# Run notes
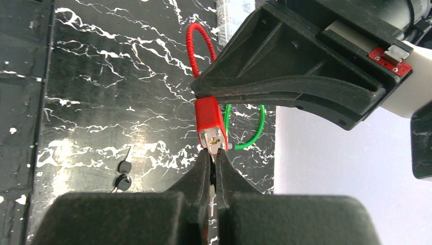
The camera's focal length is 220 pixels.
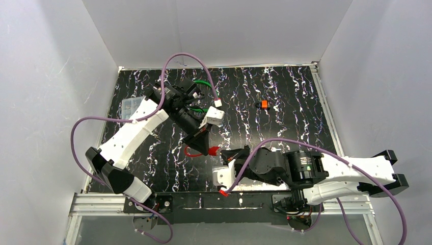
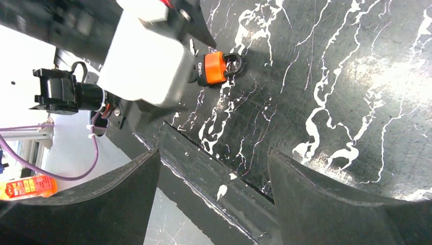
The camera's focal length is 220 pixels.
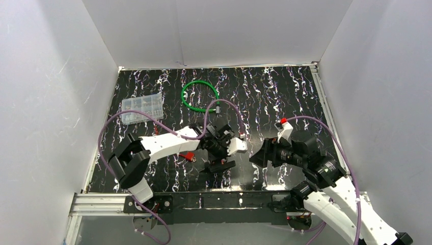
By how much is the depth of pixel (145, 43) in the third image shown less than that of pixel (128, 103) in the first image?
28.3 cm
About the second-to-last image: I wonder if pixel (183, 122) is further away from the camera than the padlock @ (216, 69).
yes
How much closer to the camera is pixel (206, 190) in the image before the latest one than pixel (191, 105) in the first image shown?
17.0 cm
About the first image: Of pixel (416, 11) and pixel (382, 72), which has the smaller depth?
pixel (382, 72)
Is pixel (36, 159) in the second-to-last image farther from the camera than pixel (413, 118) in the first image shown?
yes
